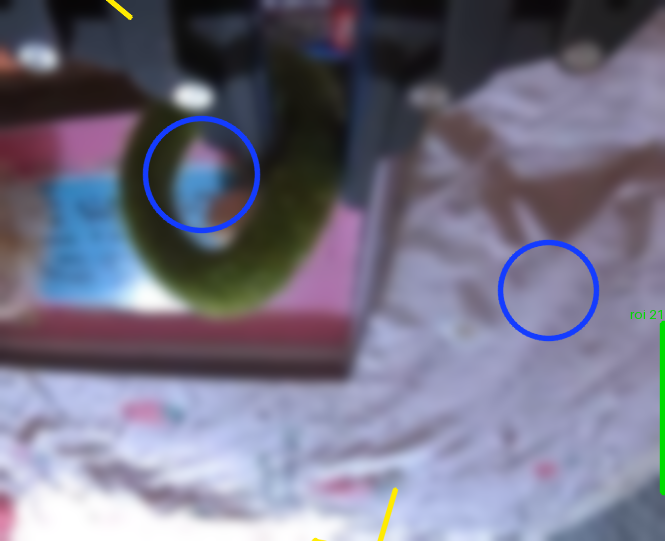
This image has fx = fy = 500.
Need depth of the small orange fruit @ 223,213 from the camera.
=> Relative to the camera, the small orange fruit @ 223,213 sits at a depth of 0.246 m.
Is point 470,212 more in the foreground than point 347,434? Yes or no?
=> yes
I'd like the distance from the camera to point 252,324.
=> Point 252,324 sits 0.356 m from the camera.
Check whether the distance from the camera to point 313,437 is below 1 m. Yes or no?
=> yes
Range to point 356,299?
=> The camera depth at point 356,299 is 0.327 m.
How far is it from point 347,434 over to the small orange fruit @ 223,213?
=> From point 347,434 to the small orange fruit @ 223,213 it is 0.312 m.
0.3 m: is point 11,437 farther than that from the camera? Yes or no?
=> yes
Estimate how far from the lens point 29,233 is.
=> The camera's distance to point 29,233 comes out to 0.238 m.
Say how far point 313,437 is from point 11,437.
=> The 3D distance between point 313,437 and point 11,437 comes to 0.388 m.
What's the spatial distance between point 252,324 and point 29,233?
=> As the crow flies, point 252,324 to point 29,233 is 0.171 m.
